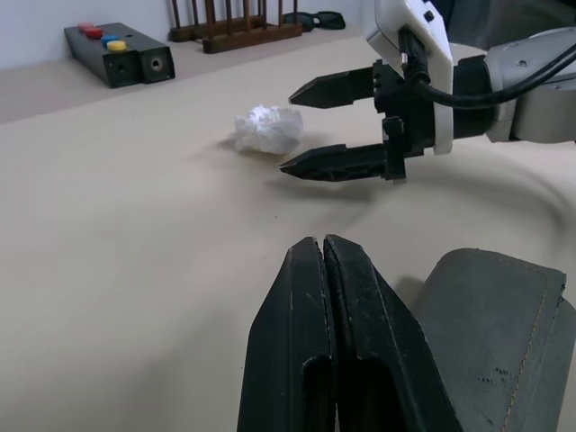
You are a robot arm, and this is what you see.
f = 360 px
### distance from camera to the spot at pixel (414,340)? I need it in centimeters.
6.3

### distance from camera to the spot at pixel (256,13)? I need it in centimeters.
71.0

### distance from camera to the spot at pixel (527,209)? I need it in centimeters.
24.7

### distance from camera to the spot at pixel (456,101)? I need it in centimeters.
17.2

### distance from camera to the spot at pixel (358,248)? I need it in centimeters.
8.6

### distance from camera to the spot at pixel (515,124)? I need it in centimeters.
23.0

